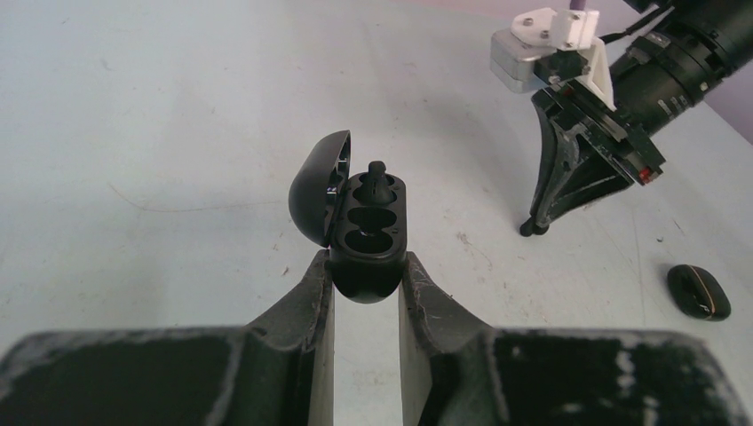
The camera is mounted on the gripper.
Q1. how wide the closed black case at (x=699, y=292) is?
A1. 4.6 centimeters

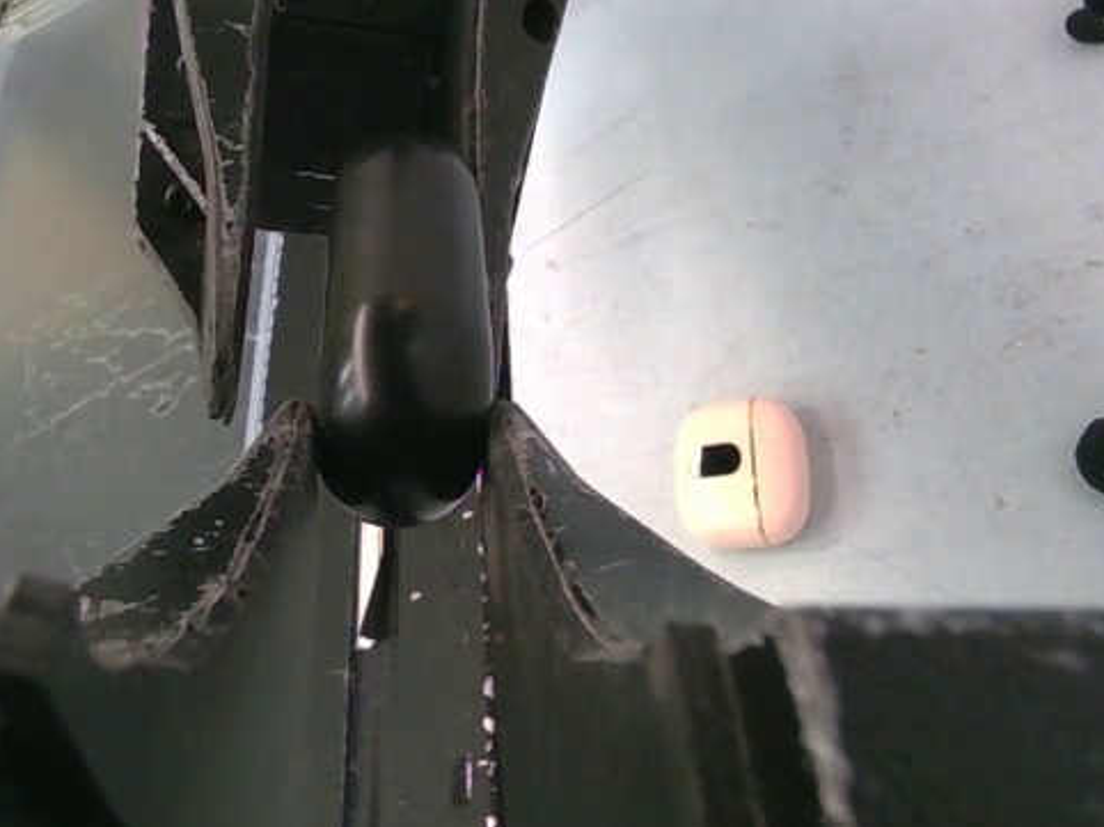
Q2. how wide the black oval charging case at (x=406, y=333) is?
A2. 2.2 centimeters

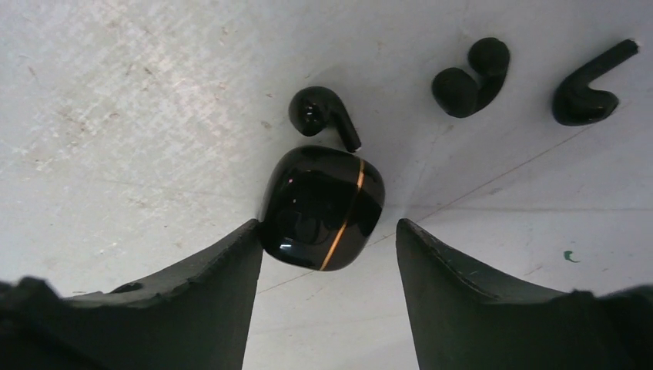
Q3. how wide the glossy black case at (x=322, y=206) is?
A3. 4.4 centimeters

